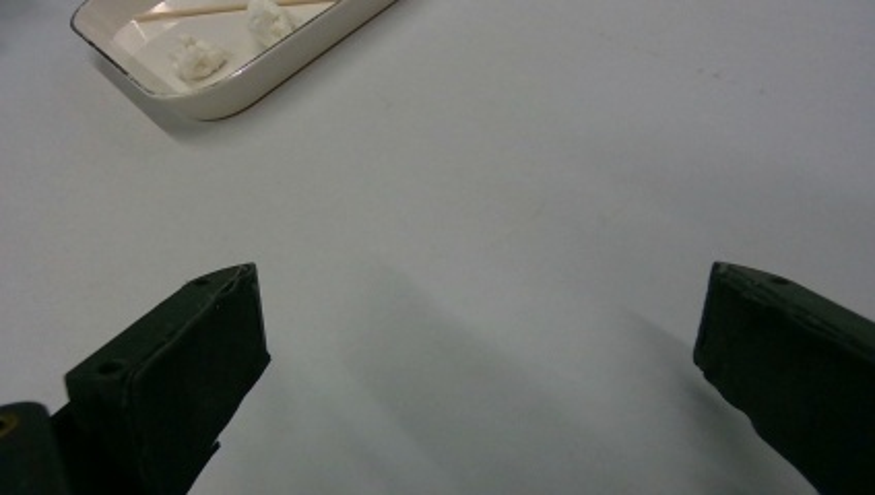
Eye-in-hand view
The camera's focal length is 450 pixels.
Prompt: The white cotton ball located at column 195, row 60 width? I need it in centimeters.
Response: 2.1 centimeters.

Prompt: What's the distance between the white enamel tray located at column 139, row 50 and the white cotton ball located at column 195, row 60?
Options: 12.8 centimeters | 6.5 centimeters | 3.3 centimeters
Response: 6.5 centimeters

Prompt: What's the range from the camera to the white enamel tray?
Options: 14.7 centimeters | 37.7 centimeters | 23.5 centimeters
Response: 23.5 centimeters

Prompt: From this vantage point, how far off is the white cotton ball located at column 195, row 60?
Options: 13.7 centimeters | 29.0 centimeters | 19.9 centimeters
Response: 19.9 centimeters

